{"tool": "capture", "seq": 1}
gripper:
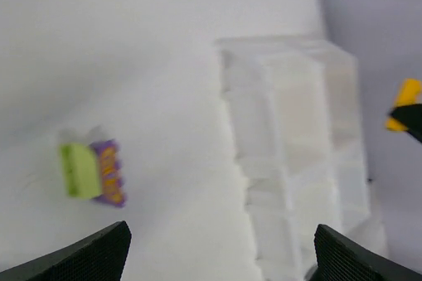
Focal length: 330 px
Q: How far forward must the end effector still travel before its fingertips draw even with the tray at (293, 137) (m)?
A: Roughly 0.295 meters.
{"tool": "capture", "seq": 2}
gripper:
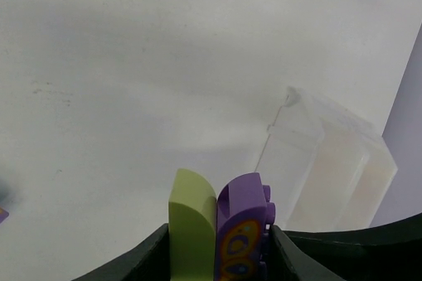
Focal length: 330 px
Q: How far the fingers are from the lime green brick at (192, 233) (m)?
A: Roughly 0.020 meters.
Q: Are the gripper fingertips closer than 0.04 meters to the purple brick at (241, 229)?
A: Yes.
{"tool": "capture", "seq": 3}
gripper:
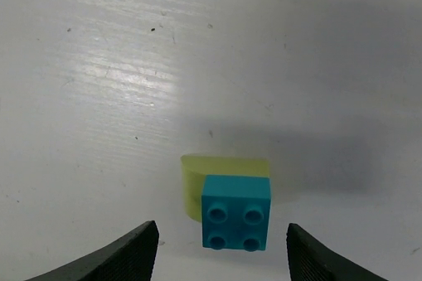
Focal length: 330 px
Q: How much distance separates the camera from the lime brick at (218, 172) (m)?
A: Roughly 0.161 meters.
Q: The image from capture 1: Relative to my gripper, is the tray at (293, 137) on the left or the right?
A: Right.
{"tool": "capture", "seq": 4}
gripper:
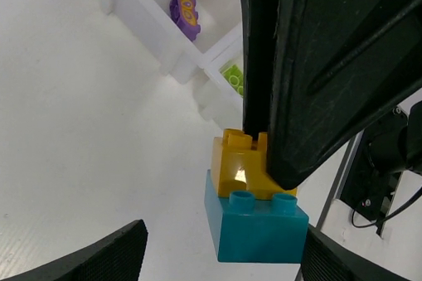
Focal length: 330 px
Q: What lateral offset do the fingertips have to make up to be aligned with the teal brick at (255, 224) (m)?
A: 0.014 meters to the right.
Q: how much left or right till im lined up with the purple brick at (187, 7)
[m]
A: 0.051 meters to the left.
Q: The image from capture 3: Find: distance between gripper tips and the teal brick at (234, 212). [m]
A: Roughly 0.011 meters.
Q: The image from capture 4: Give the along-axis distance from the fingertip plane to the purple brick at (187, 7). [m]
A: Roughly 0.308 meters.
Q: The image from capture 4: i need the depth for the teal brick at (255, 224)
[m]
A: Roughly 0.107 meters.
